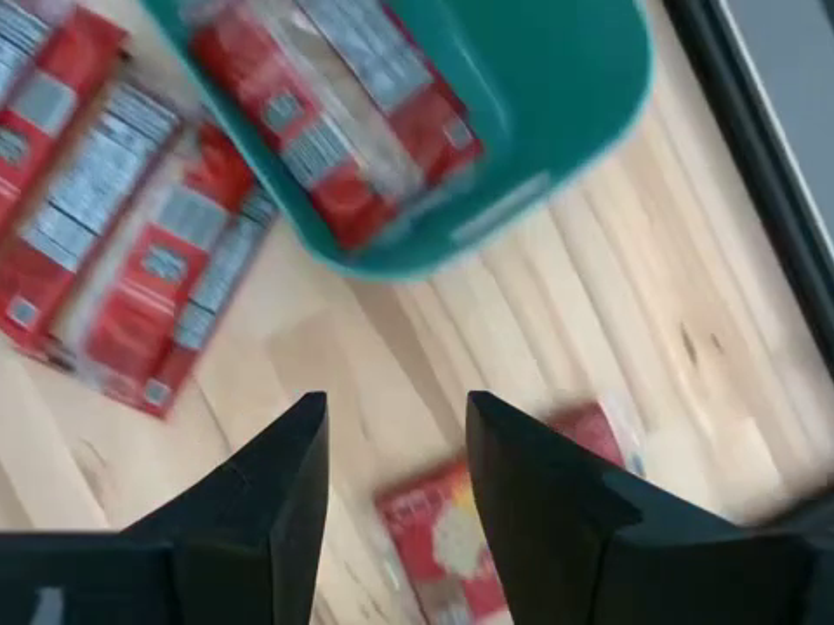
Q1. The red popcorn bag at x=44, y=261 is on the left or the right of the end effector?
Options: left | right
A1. left

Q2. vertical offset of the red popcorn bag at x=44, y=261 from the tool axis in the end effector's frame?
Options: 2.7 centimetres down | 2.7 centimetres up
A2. 2.7 centimetres down

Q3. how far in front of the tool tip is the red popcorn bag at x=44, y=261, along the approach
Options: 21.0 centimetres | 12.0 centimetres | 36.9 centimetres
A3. 21.0 centimetres

